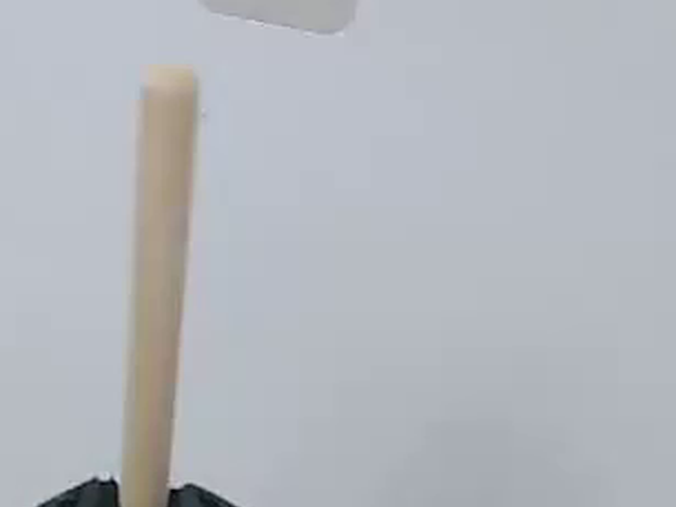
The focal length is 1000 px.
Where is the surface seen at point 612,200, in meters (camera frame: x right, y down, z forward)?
(0.100, -0.019, 0.387)

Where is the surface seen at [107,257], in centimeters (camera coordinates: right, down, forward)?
(-9.1, 0.1, 39.0)

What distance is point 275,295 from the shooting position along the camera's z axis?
1.307ft

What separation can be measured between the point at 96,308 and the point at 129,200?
0.164 feet

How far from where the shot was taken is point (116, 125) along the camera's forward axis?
0.369 meters

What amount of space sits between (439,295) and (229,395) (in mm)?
96

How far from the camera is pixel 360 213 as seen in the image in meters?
0.386

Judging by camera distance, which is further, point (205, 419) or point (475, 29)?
point (205, 419)

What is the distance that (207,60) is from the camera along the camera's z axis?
1.185ft

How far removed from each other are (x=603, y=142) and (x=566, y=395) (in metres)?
0.106

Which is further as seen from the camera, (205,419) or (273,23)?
(205,419)

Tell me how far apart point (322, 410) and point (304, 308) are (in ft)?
0.158

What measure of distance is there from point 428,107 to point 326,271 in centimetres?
7.4

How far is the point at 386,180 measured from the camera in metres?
0.381

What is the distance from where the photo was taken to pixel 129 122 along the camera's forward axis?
36.9cm

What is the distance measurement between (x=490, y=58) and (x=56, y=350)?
0.674 ft

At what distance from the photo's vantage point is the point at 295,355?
1.342 feet

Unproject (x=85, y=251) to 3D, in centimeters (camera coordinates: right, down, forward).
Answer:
(-10.0, -0.1, 38.9)

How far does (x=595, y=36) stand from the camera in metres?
0.363

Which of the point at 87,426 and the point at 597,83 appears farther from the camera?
the point at 87,426

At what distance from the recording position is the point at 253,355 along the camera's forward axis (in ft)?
1.340
